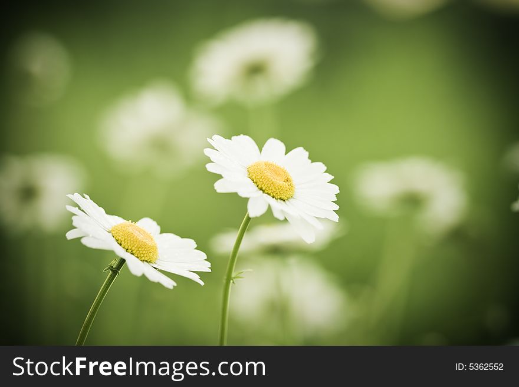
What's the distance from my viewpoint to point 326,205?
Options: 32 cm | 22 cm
22 cm
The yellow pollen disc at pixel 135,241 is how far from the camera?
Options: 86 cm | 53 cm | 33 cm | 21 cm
21 cm
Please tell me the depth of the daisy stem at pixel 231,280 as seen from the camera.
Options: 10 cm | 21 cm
21 cm
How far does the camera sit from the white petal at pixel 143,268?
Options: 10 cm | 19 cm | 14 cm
19 cm
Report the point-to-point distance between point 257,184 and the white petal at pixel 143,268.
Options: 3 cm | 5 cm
5 cm
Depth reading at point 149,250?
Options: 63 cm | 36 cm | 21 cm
21 cm
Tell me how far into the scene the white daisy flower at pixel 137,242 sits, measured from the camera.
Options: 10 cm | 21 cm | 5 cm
21 cm
